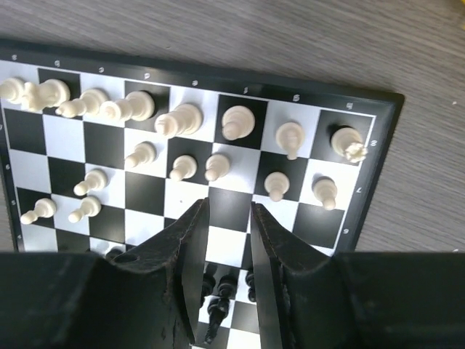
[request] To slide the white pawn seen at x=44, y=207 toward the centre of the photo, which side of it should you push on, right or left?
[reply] Left.
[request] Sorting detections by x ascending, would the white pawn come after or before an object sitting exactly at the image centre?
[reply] Before.
